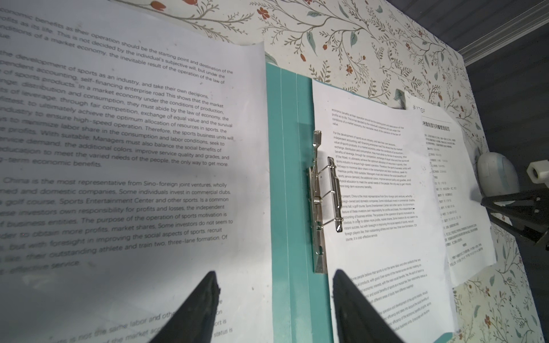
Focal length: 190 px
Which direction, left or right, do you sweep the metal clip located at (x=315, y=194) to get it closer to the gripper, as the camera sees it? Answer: Left
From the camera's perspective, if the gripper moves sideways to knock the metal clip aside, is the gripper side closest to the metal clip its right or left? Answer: Right
